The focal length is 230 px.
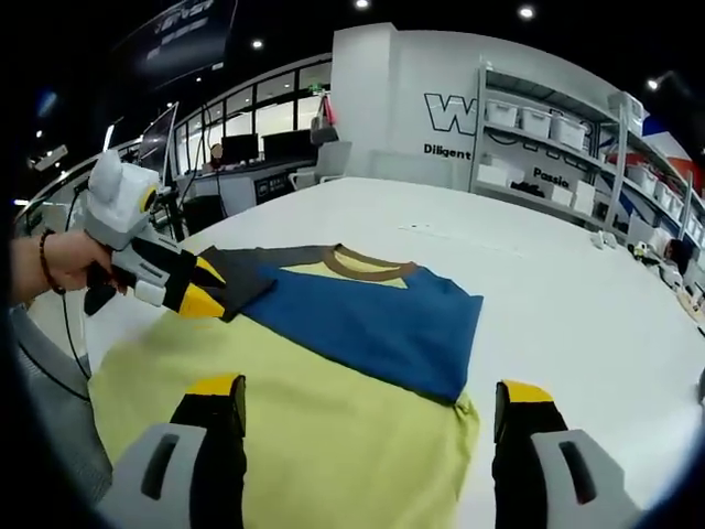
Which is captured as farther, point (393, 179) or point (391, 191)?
point (393, 179)

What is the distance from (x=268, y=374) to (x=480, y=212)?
70.4cm

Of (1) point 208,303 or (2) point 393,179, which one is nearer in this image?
(1) point 208,303

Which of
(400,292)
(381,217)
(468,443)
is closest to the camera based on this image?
(468,443)

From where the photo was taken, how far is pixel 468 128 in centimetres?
195.9

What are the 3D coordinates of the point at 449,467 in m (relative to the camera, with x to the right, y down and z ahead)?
(0.057, 0.131, 0.110)

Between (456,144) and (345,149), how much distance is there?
3.966 feet

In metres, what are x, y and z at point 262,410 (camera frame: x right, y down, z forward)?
(-0.080, 0.105, 0.146)

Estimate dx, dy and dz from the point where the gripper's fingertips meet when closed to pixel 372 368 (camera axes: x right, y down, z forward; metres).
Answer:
(-0.005, 0.023, 0.059)

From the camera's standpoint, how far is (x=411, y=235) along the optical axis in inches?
17.55

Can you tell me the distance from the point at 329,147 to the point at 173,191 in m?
1.849

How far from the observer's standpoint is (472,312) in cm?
24.0

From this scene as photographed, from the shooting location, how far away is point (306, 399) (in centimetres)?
16.0

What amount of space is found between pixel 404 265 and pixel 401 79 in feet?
8.830

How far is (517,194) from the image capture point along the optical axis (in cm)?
162.5

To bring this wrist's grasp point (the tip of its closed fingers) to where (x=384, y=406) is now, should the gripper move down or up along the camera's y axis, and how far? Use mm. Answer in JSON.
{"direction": "down", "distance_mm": 45}

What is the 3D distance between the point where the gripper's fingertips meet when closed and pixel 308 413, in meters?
0.076

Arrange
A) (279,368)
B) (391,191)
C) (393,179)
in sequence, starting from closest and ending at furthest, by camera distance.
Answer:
(279,368), (391,191), (393,179)

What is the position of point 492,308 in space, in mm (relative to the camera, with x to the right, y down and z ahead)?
(159, 41, 260)

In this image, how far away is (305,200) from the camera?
0.678 m

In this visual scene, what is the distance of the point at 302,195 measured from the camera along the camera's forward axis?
0.741m

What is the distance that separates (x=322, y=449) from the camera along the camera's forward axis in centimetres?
12.6

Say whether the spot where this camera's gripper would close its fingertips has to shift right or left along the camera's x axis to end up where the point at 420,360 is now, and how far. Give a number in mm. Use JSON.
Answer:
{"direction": "right", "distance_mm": 36}

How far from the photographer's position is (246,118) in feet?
10.225

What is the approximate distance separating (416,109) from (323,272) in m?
2.584

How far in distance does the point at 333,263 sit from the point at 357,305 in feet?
0.328

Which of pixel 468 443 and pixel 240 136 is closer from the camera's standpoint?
pixel 468 443
